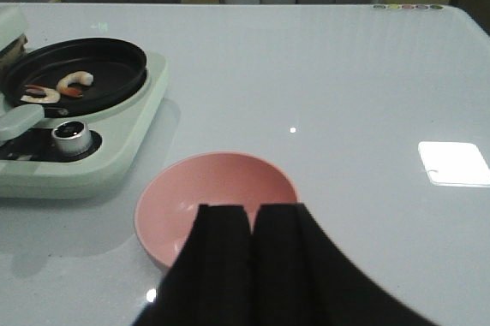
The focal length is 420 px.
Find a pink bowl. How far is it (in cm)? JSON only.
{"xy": [218, 178], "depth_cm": 40.4}
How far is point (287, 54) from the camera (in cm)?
70.5
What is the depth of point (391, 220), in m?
0.401
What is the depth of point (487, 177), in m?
0.447
